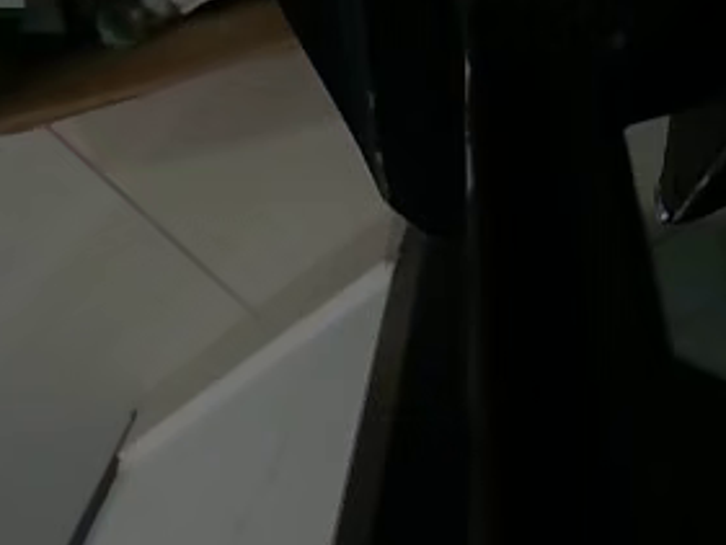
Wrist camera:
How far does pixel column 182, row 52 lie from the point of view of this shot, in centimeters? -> approximately 61.3 cm
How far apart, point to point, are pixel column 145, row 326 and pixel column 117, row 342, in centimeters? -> approximately 3.2 cm
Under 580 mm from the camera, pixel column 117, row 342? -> no
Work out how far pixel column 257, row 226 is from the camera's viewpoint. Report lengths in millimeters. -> approximately 825 mm
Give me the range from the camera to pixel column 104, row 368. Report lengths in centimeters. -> approximately 90.2 cm
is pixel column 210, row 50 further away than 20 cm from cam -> yes
